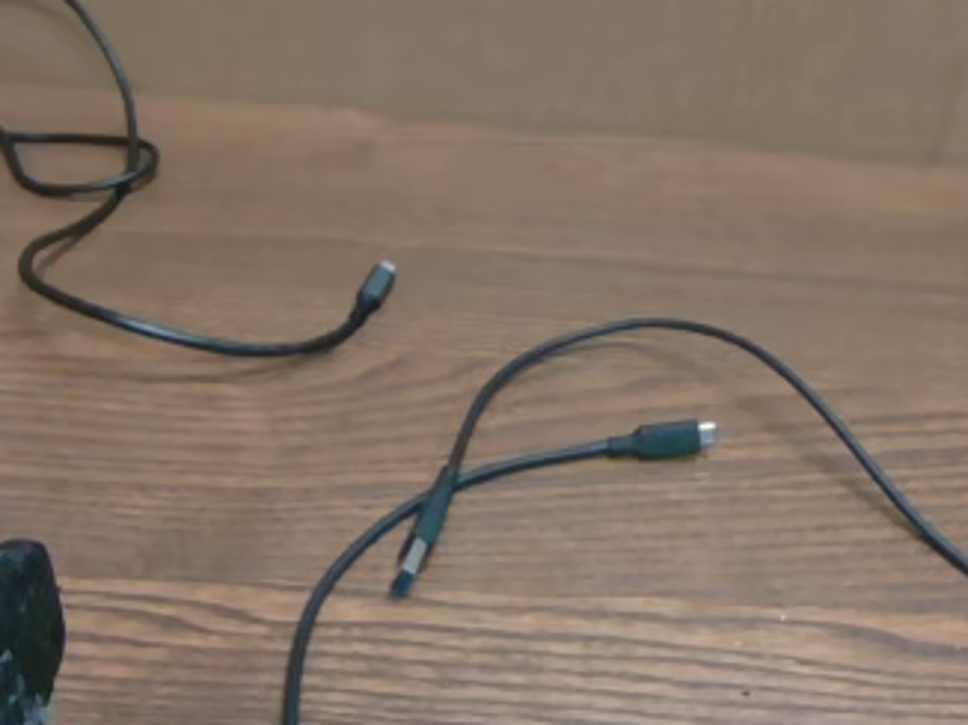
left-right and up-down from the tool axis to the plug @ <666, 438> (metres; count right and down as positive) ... [0.04, 0.15]
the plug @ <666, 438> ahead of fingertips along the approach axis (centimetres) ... 22
